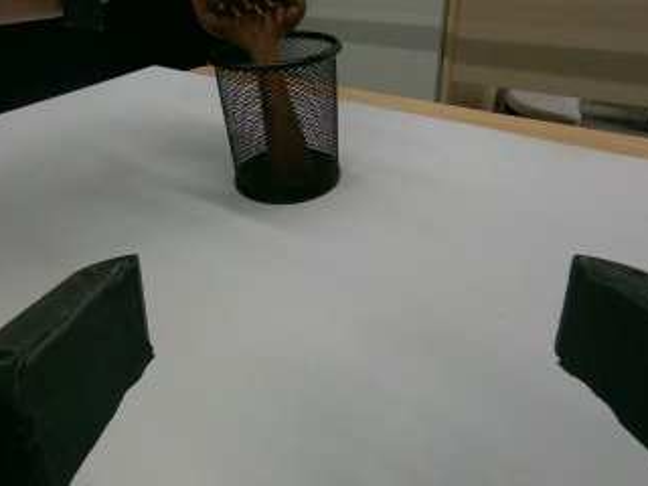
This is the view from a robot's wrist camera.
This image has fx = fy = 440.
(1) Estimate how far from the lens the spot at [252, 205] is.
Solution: approximately 0.317 metres
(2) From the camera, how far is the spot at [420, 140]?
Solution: approximately 0.393 metres
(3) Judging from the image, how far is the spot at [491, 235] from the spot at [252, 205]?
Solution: approximately 0.162 metres
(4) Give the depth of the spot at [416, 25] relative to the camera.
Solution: approximately 1.405 metres
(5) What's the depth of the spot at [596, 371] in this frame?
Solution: approximately 0.083 metres
